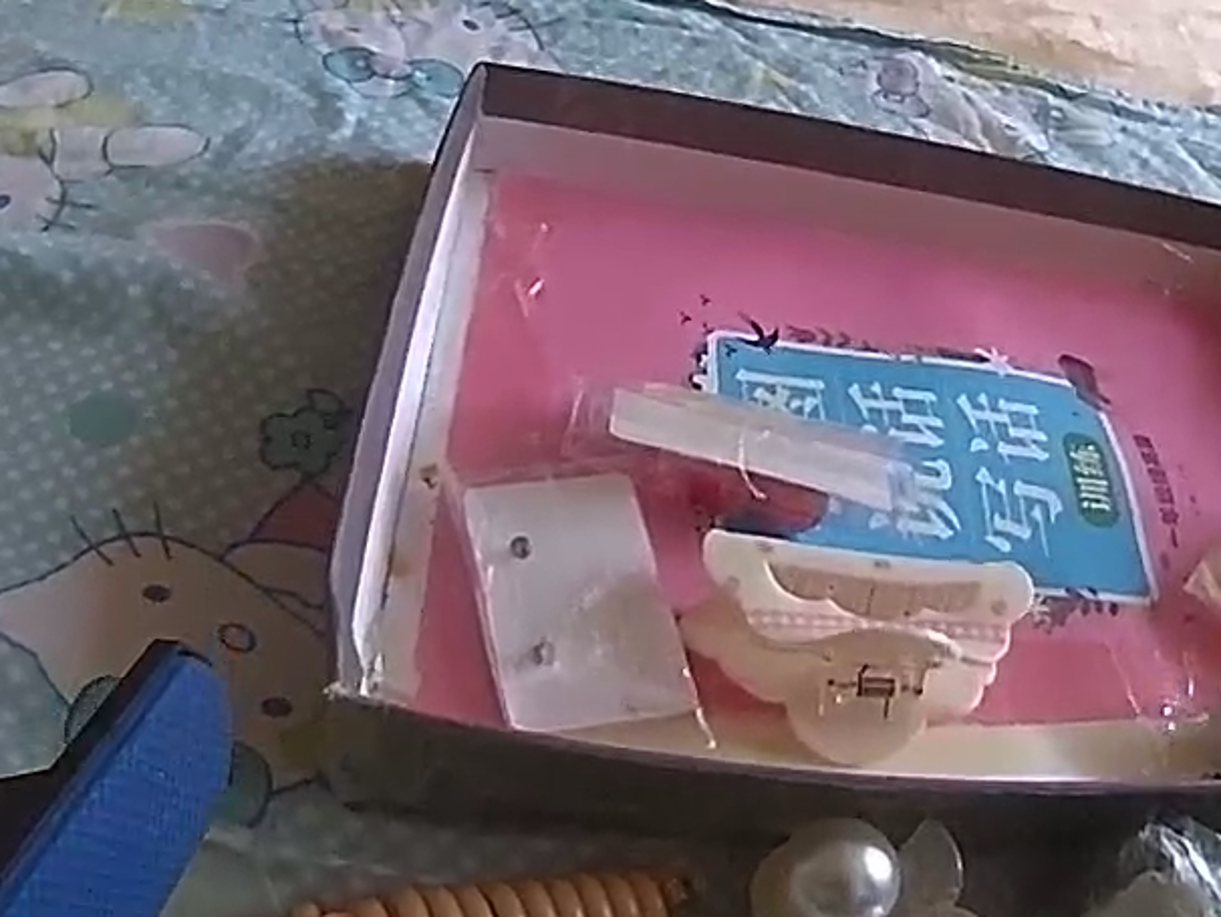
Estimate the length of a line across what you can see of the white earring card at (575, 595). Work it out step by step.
True size ≈ 4.0 cm
Endpoints: (481, 621), (658, 574)
Size in the image = √((658 - 481)² + (621 - 574)²) = 183 px
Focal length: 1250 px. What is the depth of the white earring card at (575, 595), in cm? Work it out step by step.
Depth = focal length × true size / size in the image = 1250 × 4.0 / 183 = 27.3 cm
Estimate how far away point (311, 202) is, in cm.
35.1
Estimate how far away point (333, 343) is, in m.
0.313
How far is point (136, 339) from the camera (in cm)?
29.5
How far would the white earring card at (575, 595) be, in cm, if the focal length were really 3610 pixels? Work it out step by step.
Depth = focal length × true size / size in the image = 3610 × 4.0 / 183 = 78.9 cm
